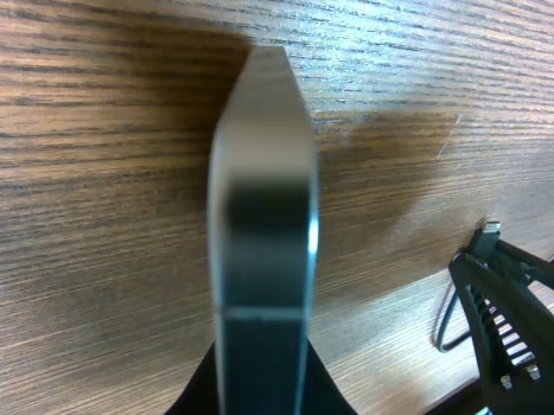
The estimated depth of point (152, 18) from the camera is 7.0 cm.
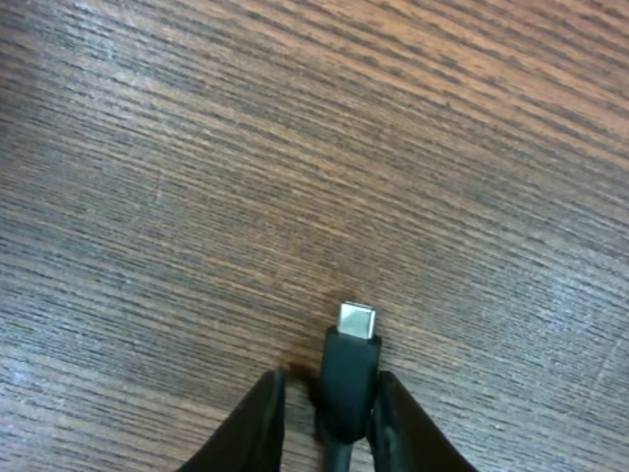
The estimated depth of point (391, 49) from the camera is 8.7 cm.
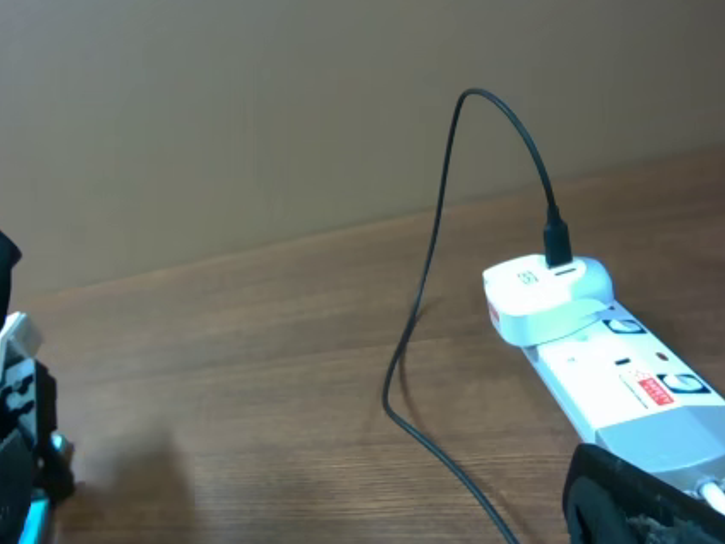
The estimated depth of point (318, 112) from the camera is 58.1 cm.
